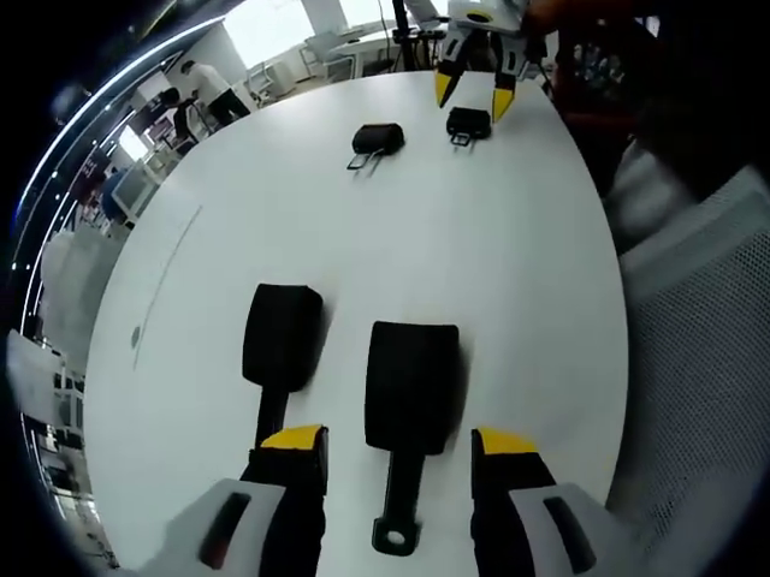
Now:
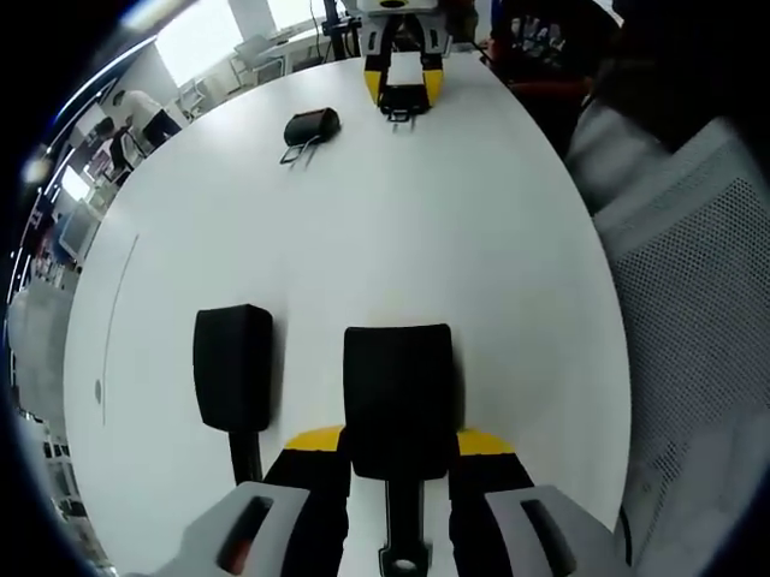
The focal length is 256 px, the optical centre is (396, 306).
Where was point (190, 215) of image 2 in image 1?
[256, 199]
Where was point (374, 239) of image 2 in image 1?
[421, 249]
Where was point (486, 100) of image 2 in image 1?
[540, 131]
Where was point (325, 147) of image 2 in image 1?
[389, 159]
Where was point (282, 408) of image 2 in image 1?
[315, 377]
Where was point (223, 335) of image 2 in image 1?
[277, 308]
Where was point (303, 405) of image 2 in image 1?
[334, 378]
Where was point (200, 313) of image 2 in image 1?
[260, 285]
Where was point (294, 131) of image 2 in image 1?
[361, 141]
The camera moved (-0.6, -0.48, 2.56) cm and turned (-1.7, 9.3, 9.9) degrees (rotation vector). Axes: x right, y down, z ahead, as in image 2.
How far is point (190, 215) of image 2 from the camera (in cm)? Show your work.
Match in image 1: (256, 199)
Lens distortion: too large to triangulate
Estimated depth ≈ 20.8 cm
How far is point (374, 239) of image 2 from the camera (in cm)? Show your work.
Match in image 1: (421, 249)
Lens distortion: small
Without the rotation = (421, 249) rotated by (1.7, -9.3, -9.9) degrees = (369, 241)
Shift in x = 369 − 374 = -5 px, too small to triangulate
Estimated depth ≈ 16.4 cm
